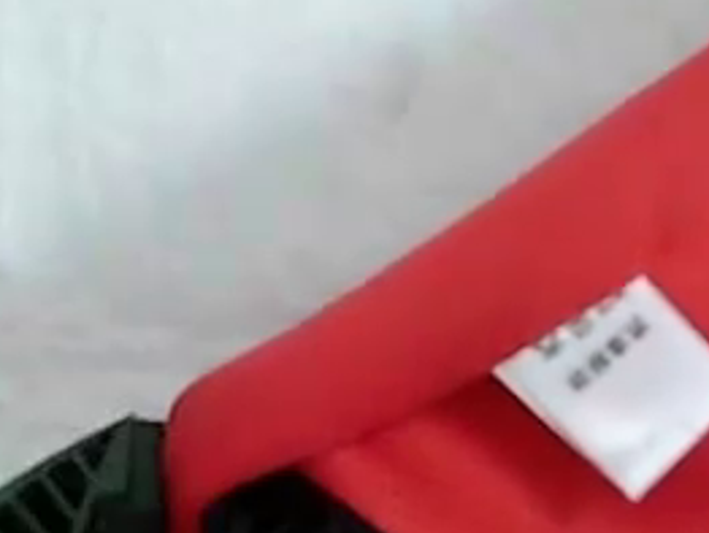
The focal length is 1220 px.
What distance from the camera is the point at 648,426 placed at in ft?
0.434

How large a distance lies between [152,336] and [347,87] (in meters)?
0.039

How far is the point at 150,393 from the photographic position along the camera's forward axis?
151 mm

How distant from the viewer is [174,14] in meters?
0.149

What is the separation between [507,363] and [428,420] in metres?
0.012

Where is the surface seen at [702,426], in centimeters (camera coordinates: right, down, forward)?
(3.6, 1.7, 13.3)

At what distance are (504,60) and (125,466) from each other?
65 mm

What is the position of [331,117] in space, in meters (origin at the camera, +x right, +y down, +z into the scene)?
(-0.003, -0.018, 0.148)

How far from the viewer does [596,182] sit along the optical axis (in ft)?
0.429

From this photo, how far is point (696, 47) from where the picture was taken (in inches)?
5.73

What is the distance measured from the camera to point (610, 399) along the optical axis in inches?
5.18

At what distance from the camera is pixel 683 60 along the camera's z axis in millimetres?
145

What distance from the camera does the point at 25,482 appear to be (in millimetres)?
119

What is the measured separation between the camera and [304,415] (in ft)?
0.416

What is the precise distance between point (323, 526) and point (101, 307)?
4.9 cm

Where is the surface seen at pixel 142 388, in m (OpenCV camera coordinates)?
(-0.027, 0.015, 0.151)

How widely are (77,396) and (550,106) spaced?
0.068 m

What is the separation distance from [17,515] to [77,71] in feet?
0.199
